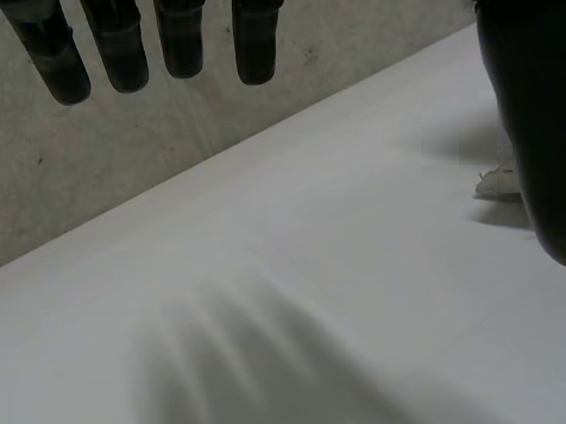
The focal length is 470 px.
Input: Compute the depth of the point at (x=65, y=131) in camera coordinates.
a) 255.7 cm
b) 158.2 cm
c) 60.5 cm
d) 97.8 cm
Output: c
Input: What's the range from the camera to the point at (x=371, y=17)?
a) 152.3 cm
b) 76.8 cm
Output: b
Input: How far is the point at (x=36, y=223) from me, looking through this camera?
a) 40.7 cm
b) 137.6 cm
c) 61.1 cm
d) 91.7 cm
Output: c
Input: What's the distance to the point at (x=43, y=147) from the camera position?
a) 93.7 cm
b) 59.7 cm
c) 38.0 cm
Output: b
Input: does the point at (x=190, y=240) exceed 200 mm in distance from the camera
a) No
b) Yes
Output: b
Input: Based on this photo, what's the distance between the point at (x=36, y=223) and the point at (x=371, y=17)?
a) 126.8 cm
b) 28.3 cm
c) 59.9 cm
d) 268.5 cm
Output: c
